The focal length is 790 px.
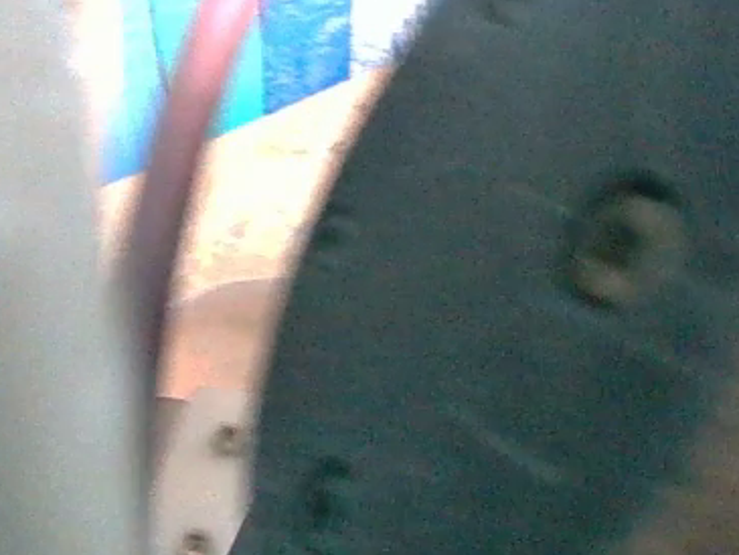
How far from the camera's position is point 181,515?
0.130m

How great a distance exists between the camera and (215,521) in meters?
0.128

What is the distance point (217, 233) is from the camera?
538mm

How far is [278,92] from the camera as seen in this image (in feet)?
2.183

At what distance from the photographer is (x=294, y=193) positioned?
577mm

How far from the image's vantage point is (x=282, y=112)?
2.137 ft

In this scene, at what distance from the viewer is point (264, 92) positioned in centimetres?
65.4

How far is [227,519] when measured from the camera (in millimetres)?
127

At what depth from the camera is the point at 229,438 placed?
13.9cm
